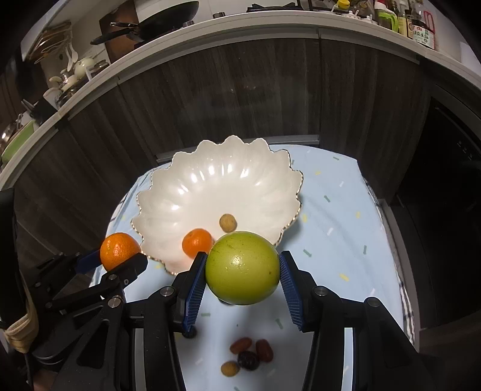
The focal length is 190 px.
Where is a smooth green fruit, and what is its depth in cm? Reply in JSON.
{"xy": [243, 269], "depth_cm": 9.4}
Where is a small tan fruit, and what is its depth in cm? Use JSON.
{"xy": [228, 223], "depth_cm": 28.6}
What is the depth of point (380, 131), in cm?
45.8
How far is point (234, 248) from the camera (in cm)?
10.1
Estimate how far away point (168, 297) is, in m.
0.068
